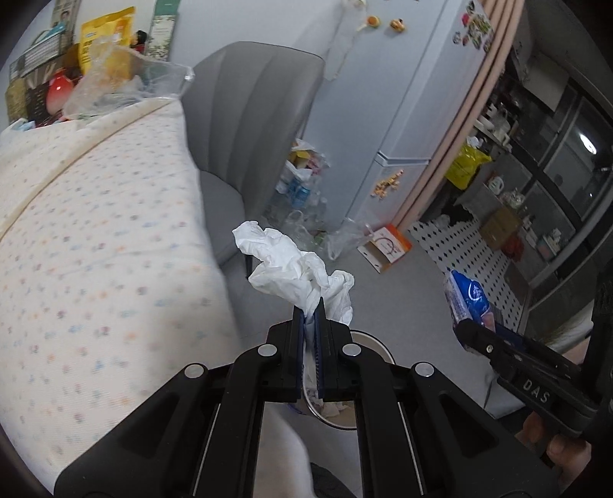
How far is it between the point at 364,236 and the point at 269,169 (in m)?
0.60

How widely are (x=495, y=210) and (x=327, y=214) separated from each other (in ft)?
7.42

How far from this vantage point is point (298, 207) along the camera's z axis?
1044mm

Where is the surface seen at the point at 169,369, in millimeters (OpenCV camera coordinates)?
(-95, 85, 126)

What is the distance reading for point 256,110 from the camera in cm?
57.0

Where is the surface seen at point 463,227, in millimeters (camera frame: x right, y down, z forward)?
(1569, -178, 1988)

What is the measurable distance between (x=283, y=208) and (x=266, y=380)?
1.08 metres

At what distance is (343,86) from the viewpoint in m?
0.87

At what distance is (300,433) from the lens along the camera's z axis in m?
0.66

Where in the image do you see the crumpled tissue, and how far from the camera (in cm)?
(295, 268), 13.6 cm

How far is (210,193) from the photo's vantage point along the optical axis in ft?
2.21

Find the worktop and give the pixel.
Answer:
(96,230)

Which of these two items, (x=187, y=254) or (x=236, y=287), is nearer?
(x=187, y=254)

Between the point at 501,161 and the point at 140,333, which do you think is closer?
the point at 140,333

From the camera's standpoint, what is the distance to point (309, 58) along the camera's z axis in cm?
47.0

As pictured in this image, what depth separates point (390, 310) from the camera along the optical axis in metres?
1.13

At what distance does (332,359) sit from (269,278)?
66 mm

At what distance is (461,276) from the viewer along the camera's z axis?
17.2 cm
